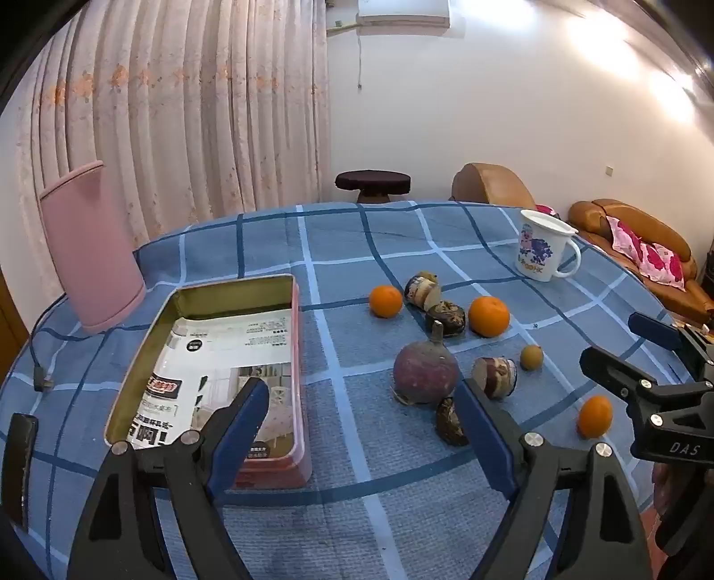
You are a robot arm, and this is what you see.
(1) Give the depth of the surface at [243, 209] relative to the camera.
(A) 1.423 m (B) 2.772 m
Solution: A
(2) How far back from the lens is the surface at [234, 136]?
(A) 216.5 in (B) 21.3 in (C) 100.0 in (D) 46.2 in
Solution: D
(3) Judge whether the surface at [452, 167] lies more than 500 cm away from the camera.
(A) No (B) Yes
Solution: A
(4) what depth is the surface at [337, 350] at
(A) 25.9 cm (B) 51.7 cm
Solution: A
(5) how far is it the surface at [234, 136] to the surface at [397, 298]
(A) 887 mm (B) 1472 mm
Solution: B
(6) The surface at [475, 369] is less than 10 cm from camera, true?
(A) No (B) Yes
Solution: A
